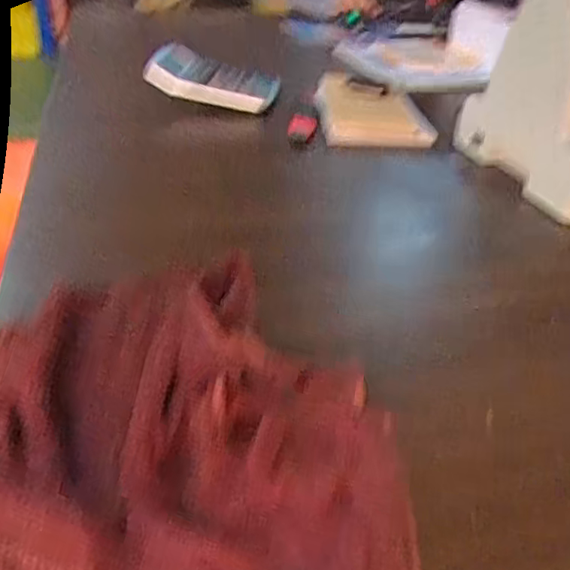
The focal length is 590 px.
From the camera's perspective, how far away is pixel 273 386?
0.33 m

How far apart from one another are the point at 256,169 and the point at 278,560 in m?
0.61

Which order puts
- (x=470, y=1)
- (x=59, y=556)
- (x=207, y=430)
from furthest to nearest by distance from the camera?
1. (x=470, y=1)
2. (x=207, y=430)
3. (x=59, y=556)

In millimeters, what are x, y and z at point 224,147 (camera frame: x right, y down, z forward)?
(-82, -187, 800)

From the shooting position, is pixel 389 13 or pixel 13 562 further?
pixel 389 13

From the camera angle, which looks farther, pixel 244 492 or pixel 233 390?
pixel 233 390

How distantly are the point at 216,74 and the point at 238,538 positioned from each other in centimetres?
76.8

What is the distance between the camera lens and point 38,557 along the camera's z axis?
23.8 cm

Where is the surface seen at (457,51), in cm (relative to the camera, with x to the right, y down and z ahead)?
(36.8, -49.8, 125.5)

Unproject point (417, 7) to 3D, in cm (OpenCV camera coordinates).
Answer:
(30.0, -62.7, 132.9)

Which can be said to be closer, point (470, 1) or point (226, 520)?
point (226, 520)

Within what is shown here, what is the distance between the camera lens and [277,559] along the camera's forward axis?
249 millimetres

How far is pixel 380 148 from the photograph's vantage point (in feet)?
2.47

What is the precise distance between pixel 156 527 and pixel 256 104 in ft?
2.15

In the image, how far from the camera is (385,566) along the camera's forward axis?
0.25m

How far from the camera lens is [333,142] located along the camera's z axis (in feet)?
2.52

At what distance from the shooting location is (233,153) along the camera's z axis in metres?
0.80

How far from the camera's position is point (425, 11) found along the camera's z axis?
1.34 m

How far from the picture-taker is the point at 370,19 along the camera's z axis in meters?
1.46

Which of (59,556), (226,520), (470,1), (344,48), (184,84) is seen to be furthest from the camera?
(344,48)

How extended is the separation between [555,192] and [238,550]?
717mm

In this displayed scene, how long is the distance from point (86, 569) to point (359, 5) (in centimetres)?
145.2

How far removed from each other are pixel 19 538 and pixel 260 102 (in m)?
0.67
